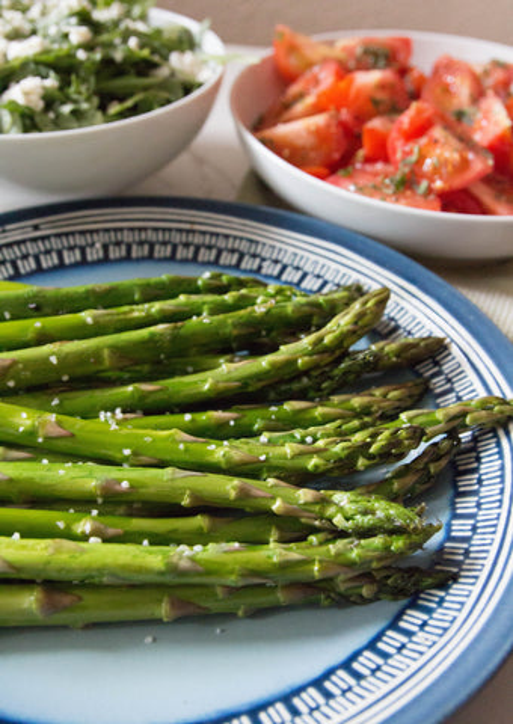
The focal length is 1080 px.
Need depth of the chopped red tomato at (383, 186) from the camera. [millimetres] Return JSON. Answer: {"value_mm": 476}
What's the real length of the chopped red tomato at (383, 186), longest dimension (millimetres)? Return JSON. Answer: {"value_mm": 49}
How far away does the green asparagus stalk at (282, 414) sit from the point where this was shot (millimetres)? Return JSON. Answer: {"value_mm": 378}
